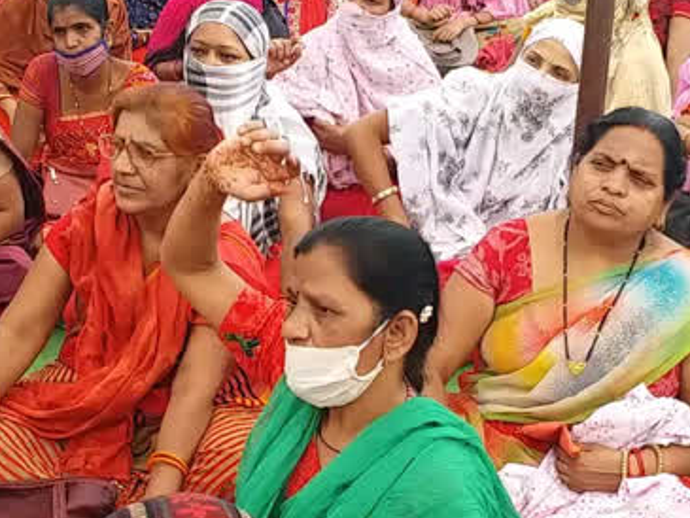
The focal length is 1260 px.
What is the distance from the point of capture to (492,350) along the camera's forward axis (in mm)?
3086

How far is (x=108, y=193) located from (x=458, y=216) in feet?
5.19

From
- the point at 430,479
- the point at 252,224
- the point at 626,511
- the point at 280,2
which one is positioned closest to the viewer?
the point at 430,479

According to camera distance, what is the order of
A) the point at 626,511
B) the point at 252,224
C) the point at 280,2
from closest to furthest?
the point at 626,511 → the point at 252,224 → the point at 280,2

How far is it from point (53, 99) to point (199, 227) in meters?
2.17

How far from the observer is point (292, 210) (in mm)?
3751

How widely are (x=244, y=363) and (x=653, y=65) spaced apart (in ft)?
8.86

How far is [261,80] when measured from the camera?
4119 mm

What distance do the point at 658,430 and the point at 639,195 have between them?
0.52m

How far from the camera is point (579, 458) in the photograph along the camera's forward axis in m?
2.87

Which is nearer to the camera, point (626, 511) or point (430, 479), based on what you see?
point (430, 479)

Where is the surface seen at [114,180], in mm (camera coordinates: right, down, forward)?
(-538, -184, 2921)

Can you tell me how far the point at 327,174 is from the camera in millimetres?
4653

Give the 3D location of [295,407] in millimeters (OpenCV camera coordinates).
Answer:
(-88, 263, 2243)

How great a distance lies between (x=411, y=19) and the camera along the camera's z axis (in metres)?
6.73

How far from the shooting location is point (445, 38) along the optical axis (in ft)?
21.4

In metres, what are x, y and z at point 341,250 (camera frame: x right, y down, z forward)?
(-0.01, -0.01, 2.11)

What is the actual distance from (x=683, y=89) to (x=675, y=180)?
279 cm

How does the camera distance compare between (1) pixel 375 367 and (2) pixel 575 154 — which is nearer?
(1) pixel 375 367

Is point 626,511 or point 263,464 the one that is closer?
point 263,464

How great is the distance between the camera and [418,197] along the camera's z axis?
4270mm

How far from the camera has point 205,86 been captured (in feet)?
12.9

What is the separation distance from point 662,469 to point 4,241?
225 centimetres
